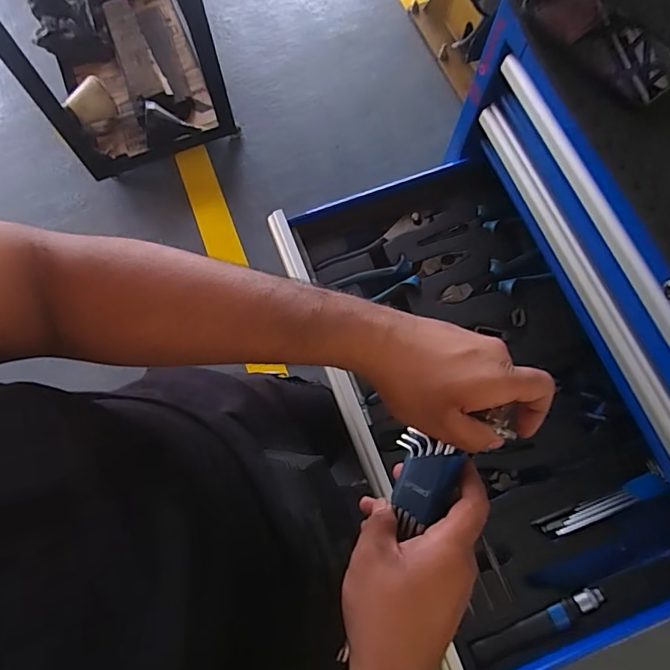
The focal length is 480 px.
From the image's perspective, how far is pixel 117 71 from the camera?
156.0 cm

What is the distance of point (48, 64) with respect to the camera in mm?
1555

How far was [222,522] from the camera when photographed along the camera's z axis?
0.342m

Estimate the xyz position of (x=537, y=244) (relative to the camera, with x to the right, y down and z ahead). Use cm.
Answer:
(27.0, -12.1, 65.0)

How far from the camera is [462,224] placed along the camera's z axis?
0.674 metres

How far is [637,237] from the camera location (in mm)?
440

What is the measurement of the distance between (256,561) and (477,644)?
0.318m

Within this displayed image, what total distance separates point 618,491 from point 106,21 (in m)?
1.921

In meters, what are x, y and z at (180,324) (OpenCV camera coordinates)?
(-0.103, -0.007, 0.317)

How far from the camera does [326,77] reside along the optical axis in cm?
170.4

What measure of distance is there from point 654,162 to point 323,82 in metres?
1.500

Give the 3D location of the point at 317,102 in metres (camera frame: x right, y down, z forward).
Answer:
(-0.062, -0.803, 1.650)

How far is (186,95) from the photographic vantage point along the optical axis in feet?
4.984

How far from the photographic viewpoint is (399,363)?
0.323 meters

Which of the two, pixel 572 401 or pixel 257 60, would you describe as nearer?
pixel 572 401

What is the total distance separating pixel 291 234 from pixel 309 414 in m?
0.254

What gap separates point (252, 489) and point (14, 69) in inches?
44.53

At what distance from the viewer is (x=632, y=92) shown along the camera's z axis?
0.448 m

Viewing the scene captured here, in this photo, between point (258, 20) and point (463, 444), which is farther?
point (258, 20)

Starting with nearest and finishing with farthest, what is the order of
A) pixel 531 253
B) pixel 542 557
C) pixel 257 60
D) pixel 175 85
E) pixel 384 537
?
pixel 384 537
pixel 542 557
pixel 531 253
pixel 175 85
pixel 257 60

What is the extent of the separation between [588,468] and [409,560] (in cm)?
38.4

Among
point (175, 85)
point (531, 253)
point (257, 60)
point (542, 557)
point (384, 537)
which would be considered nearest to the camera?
point (384, 537)

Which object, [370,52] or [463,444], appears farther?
[370,52]
